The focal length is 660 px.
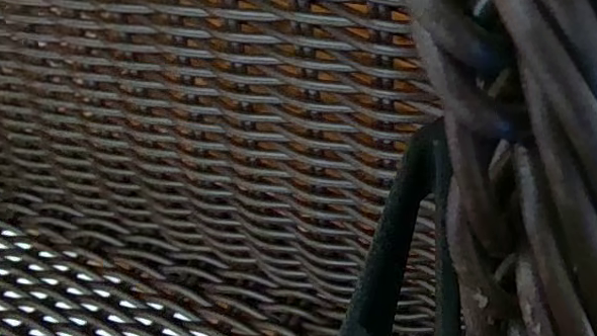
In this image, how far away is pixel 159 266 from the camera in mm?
283

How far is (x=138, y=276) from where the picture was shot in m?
0.283

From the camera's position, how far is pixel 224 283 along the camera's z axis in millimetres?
270

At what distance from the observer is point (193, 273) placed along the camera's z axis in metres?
0.276
